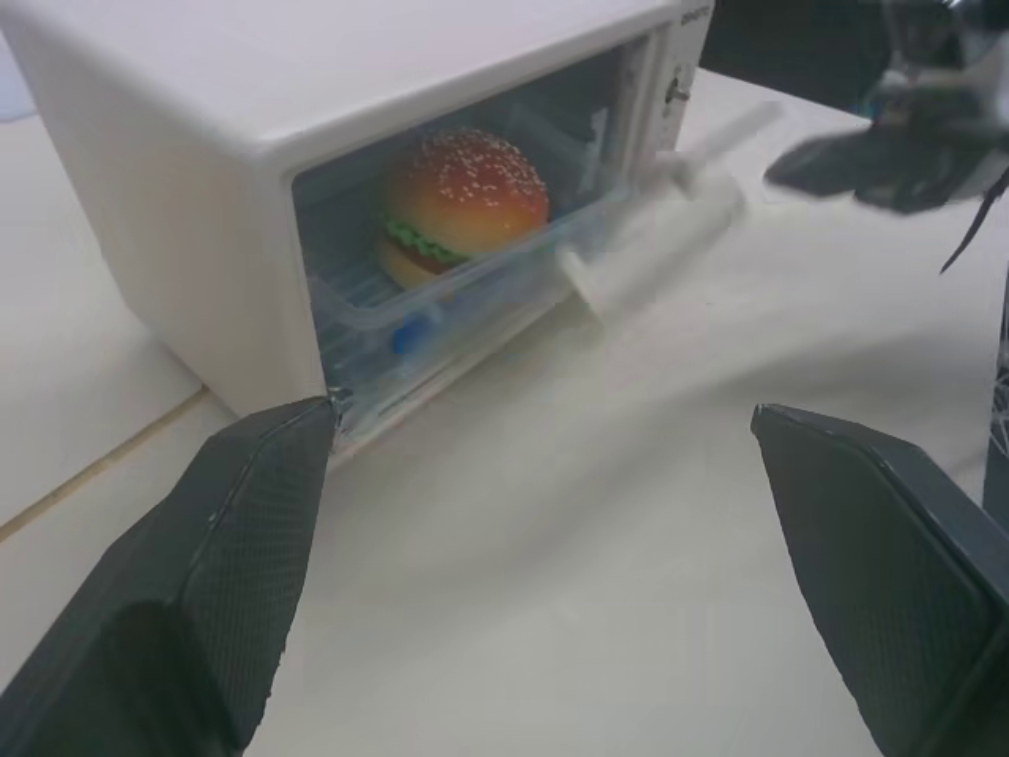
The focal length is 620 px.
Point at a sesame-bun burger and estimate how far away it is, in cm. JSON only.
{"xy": [467, 193], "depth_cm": 29.7}
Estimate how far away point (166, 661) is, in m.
0.06
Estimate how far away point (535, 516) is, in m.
0.30
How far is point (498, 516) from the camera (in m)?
0.30
